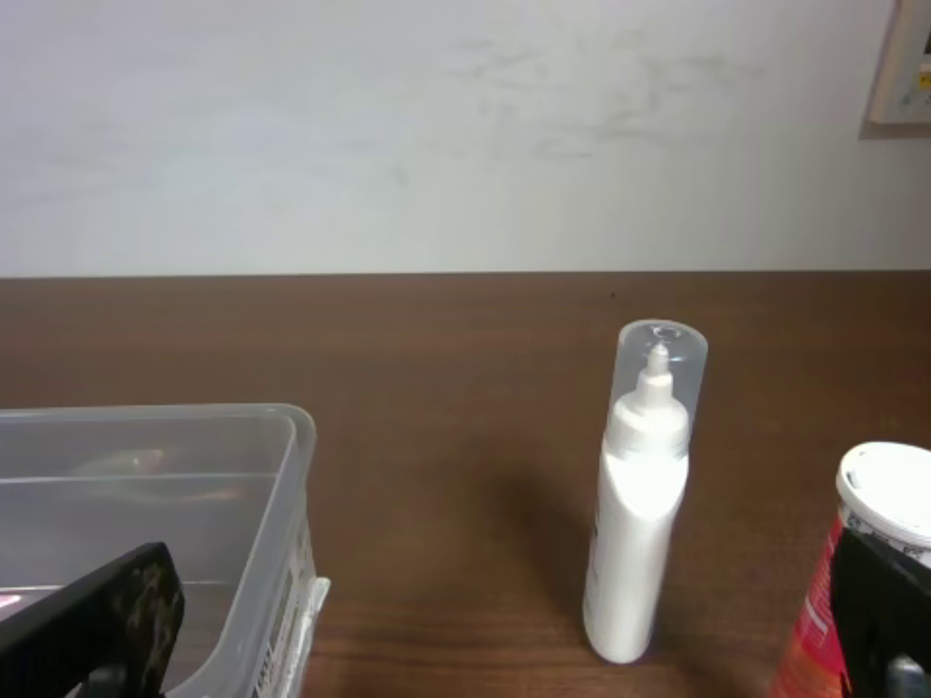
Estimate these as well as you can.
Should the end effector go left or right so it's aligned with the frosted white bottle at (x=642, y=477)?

Right.

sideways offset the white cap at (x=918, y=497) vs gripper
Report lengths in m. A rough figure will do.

Right 0.11 meters.

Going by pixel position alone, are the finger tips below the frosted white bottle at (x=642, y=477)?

Yes.

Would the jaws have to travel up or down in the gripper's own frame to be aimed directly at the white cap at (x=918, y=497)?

Down.

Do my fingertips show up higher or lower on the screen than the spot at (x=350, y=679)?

Higher.

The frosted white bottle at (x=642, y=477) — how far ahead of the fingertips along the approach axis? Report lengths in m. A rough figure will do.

0.11 meters.

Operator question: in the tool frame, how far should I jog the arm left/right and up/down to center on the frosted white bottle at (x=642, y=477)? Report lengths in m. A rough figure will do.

Right 0.06 meters / down 0.06 meters.

